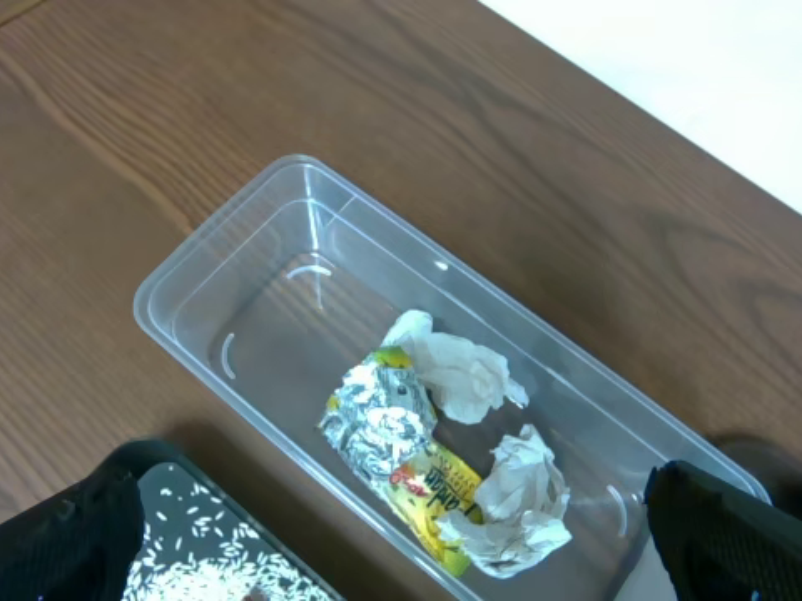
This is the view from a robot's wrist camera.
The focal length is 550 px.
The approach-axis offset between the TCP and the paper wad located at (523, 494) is 16.5cm.
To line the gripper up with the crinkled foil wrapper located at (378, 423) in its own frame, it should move 0.7cm to the left and 13.0cm down.
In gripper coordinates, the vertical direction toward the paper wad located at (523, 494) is down.
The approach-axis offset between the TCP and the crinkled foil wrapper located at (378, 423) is 18.1cm.
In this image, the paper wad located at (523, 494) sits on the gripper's right.
